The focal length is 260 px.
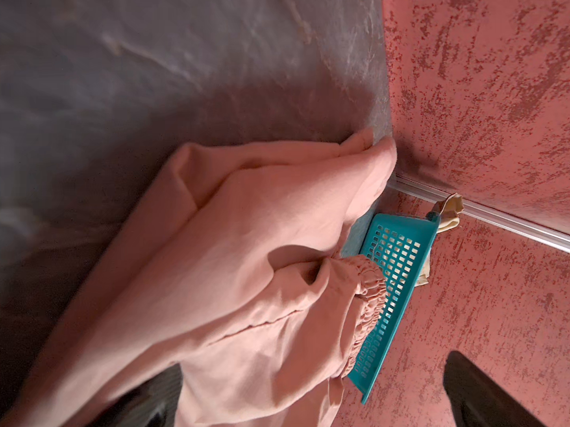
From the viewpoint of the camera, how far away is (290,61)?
106 millimetres

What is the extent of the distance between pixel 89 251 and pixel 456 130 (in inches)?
15.78

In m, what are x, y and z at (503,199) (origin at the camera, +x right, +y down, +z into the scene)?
(0.471, -0.028, 0.521)

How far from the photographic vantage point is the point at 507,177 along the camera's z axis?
399 millimetres

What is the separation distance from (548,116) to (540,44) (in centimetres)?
9.4

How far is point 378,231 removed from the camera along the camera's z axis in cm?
46.5

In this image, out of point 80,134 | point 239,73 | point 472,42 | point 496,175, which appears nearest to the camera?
point 80,134

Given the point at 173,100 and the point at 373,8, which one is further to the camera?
the point at 373,8

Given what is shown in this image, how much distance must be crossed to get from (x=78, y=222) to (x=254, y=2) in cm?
7.3

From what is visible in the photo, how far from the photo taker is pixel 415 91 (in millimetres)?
298

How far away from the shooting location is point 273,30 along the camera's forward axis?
92mm

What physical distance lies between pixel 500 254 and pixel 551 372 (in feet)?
0.942

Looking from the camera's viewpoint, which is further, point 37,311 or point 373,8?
point 373,8

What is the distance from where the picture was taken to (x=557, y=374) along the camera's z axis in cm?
57.8

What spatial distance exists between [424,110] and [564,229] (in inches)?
20.50

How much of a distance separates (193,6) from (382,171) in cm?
13.0

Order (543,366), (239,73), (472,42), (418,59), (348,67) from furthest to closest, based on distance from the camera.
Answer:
(543,366) > (418,59) > (472,42) > (348,67) > (239,73)

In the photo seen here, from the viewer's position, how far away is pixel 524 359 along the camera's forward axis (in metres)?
0.608

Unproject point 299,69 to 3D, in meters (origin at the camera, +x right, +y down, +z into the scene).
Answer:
(0.007, -0.057, 0.112)

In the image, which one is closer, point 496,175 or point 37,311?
point 37,311

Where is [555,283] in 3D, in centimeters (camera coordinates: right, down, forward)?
(68.5, 16.5, 59.5)

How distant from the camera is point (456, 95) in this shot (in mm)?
267

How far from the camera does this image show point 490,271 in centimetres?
65.5
